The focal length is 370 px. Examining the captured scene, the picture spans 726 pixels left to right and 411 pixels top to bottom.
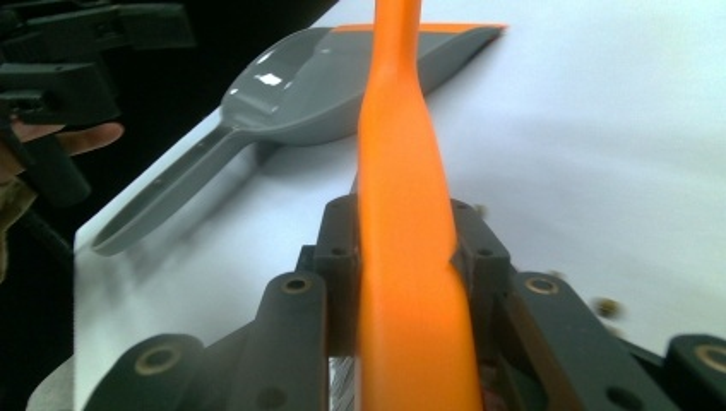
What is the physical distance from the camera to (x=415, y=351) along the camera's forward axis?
0.065 metres

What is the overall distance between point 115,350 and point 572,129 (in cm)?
25.4

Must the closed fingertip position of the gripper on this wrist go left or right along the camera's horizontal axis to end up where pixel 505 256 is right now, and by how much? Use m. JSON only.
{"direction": "right", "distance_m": 0.019}

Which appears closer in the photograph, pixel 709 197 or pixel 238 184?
pixel 709 197

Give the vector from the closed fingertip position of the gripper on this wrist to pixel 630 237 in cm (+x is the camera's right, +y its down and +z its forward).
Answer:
(7.3, 0.3, 0.1)

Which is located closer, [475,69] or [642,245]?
[642,245]

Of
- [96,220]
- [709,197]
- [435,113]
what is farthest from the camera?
[96,220]

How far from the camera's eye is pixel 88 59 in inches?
8.34

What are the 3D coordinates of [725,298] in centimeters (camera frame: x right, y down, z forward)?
(9.2, 2.4, 9.4)

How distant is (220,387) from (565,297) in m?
0.060

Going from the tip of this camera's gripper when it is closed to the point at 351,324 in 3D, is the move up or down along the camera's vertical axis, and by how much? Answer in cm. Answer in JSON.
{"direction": "down", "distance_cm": 1.8}

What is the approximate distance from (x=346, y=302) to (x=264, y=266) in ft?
0.404

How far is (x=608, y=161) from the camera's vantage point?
0.435 ft

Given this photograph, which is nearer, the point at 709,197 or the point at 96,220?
the point at 709,197

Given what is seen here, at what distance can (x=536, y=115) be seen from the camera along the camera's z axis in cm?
16.3

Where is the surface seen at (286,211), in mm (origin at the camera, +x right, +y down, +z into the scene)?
(-42, 4, 208)

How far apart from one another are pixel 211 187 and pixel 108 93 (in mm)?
125

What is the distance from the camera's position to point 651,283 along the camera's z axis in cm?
10.3

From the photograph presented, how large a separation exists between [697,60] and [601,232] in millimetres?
85

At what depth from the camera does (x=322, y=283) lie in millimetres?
69

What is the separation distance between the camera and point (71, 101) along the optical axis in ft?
0.472

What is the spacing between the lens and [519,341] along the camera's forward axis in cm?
6.3

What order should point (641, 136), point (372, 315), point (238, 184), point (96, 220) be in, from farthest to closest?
point (96, 220) > point (238, 184) > point (641, 136) > point (372, 315)

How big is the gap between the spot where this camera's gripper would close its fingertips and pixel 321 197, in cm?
9.4

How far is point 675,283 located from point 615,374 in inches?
2.94

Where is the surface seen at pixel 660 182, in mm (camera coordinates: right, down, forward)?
(96, -7, 119)

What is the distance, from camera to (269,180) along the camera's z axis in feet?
0.779
